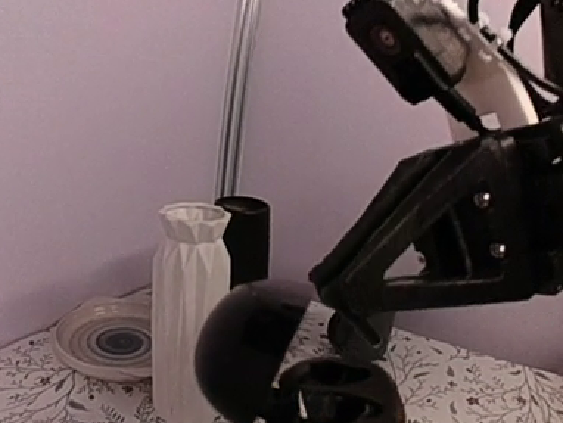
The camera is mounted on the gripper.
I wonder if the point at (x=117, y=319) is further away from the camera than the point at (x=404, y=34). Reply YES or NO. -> YES
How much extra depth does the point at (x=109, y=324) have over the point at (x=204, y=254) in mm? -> 218
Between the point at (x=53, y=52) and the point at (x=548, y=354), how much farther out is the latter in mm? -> 149
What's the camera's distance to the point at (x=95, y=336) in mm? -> 654
